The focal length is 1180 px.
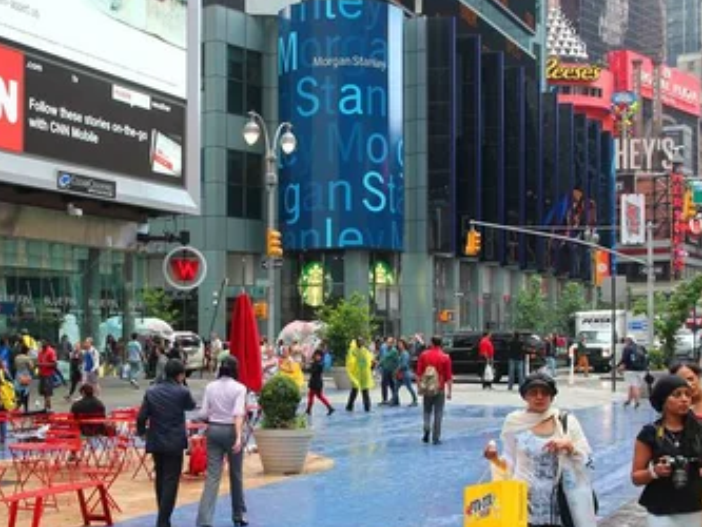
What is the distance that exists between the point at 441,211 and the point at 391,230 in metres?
4.61

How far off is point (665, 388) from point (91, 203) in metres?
32.8

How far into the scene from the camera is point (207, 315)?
60.5 m

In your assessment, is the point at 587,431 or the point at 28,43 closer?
the point at 587,431

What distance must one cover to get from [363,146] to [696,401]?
52.6m

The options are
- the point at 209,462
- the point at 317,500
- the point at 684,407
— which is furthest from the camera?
the point at 317,500

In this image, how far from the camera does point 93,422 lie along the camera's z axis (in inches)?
616

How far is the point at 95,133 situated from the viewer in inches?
1378

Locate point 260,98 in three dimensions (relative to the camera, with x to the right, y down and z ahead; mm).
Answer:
(-4729, -8614, 61551)

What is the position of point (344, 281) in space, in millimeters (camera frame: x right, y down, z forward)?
(-333, 917, 60461)

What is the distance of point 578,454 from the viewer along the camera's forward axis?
671 centimetres

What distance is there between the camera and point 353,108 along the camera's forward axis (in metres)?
60.3

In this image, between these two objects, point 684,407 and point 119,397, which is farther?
point 119,397

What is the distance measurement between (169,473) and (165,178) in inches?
1117

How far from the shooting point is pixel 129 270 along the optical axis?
137ft

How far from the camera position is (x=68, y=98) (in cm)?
3367

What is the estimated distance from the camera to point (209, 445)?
36.7 ft

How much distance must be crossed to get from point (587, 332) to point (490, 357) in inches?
599

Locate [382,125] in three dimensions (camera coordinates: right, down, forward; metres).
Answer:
(1.61, -7.08, 60.94)

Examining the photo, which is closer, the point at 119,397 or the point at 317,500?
the point at 317,500

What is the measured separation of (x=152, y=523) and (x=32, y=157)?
73.7 feet

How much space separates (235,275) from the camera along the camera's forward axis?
2384 inches

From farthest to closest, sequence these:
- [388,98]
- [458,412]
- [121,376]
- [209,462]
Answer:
[388,98], [121,376], [458,412], [209,462]
